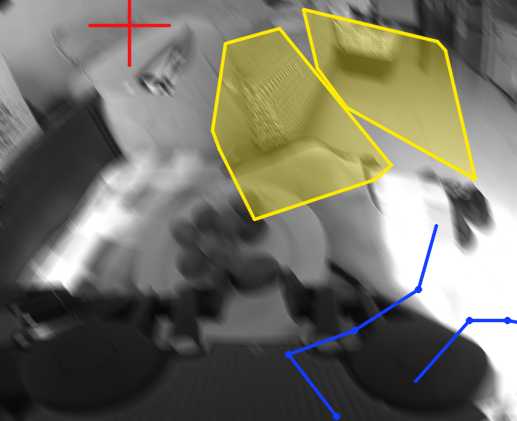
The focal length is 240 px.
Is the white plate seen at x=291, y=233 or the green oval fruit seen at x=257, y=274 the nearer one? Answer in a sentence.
Looking at the white plate seen at x=291, y=233 and the green oval fruit seen at x=257, y=274, what sits nearer the lens is the green oval fruit.

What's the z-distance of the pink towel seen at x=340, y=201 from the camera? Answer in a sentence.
The estimated depth of the pink towel seen at x=340, y=201 from the camera is 23.0 cm.

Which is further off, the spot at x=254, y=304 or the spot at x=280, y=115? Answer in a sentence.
When the spot at x=254, y=304 and the spot at x=280, y=115 are compared by camera distance, the farther is the spot at x=280, y=115.

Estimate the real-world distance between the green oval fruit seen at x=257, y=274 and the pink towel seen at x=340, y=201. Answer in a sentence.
From the green oval fruit seen at x=257, y=274 to the pink towel seen at x=340, y=201 it is 13.4 cm.

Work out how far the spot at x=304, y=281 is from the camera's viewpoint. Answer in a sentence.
Relative to the camera, the spot at x=304, y=281 sits at a depth of 20.1 cm.

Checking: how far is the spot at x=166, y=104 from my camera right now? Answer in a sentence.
Looking through the camera, the spot at x=166, y=104 is about 35.3 cm away.

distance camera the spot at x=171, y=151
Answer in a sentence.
Along the camera's viewing axis, the spot at x=171, y=151 is 42.5 cm out.

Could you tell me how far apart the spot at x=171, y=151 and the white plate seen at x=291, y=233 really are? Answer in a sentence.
The estimated distance from the white plate seen at x=291, y=233 to the spot at x=171, y=151 is 30.1 cm.

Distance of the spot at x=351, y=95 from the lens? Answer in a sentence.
The spot at x=351, y=95 is at a depth of 115.8 cm.

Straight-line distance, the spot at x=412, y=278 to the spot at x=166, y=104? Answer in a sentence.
The Euclidean distance from the spot at x=412, y=278 to the spot at x=166, y=104 measures 41.4 cm.

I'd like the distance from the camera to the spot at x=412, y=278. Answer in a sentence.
The estimated depth of the spot at x=412, y=278 from the camera is 16.5 cm.

